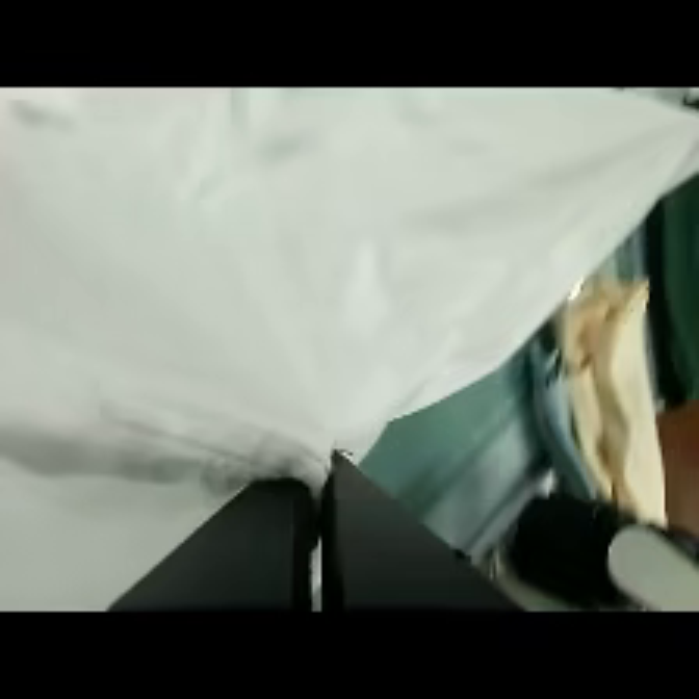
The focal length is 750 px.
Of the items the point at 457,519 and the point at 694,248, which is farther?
the point at 694,248

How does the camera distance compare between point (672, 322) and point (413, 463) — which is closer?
point (413, 463)

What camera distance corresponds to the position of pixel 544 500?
69.9 centimetres

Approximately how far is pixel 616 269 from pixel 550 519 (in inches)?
12.54

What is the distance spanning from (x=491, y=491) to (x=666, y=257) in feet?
1.312

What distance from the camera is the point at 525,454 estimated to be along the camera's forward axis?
2.464 ft

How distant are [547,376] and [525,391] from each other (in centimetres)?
3.4

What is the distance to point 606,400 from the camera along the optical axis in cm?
74.4

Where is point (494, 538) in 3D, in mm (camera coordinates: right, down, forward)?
(154, 162, 685)

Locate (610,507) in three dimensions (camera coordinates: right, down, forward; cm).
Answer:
(25.0, 12.8, 66.0)

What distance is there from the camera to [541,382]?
72.7 centimetres

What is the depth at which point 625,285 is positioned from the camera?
809 mm

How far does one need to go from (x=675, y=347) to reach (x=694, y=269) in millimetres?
100

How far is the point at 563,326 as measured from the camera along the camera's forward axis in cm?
73.1

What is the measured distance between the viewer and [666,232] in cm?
88.3

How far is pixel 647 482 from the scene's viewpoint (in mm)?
790

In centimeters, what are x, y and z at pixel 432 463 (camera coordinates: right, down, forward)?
(9.0, 8.6, 63.2)

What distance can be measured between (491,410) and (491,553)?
5.16 inches

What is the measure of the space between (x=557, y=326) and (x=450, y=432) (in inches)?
6.82

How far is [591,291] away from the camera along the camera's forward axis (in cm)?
77.0

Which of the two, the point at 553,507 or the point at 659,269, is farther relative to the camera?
the point at 659,269
